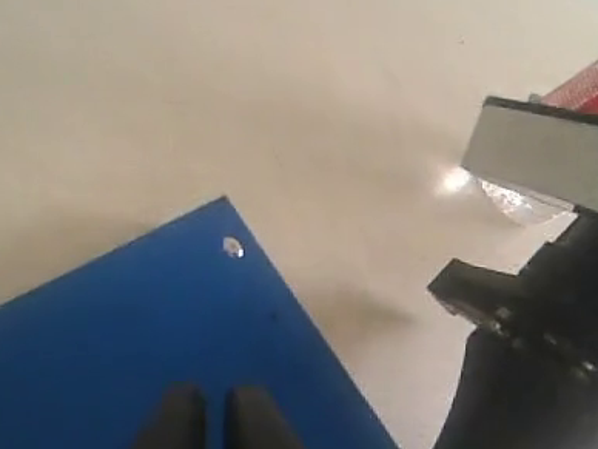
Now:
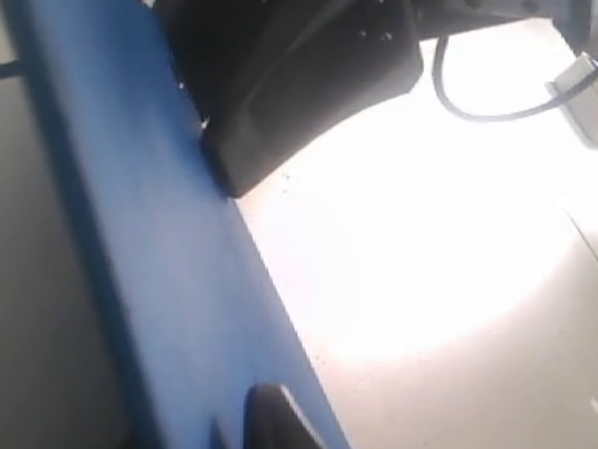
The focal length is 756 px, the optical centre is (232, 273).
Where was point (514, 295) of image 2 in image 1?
out of view
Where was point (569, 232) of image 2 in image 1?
out of view
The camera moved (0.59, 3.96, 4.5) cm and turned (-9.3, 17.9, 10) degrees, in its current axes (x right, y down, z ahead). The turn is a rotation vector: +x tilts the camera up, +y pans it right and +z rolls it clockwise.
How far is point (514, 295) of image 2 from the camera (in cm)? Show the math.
In image 1: out of view, so can't triangulate
Estimated depth ≈ 50.7 cm
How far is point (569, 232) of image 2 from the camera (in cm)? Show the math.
In image 1: out of view, so can't triangulate
Estimated depth ≈ 74.1 cm
